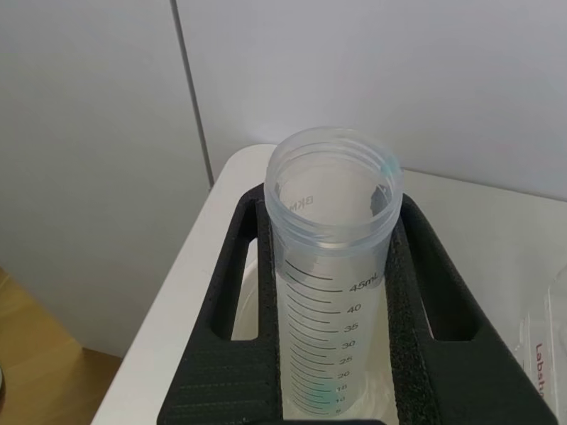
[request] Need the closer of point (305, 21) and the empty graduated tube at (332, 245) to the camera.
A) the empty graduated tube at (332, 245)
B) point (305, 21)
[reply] A
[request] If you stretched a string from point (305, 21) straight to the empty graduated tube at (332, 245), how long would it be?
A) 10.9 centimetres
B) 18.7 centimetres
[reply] B
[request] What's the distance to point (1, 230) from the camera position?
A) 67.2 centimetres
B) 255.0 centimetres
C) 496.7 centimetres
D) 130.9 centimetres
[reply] A
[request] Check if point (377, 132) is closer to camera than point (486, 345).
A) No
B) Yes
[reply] A
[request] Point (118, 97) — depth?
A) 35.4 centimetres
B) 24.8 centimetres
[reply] A
